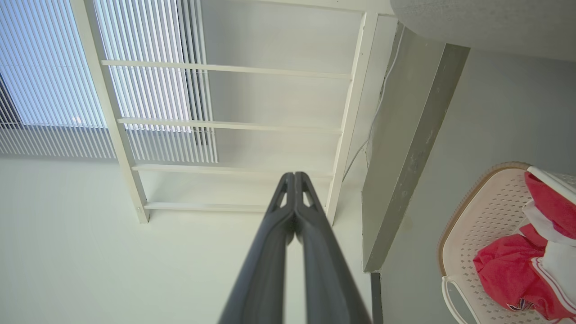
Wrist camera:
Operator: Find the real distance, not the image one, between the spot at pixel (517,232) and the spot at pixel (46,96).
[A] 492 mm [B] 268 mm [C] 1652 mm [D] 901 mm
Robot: C
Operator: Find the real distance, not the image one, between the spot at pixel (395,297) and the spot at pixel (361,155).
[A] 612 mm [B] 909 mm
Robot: A
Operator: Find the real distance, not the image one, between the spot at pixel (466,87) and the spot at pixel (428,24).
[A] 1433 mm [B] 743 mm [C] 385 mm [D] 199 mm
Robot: C
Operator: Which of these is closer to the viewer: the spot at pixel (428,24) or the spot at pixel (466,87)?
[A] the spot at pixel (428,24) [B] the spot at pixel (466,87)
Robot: A
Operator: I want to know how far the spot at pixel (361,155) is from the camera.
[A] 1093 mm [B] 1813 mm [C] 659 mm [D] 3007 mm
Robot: A
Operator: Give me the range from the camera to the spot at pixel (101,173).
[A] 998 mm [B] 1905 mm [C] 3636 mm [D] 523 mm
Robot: A
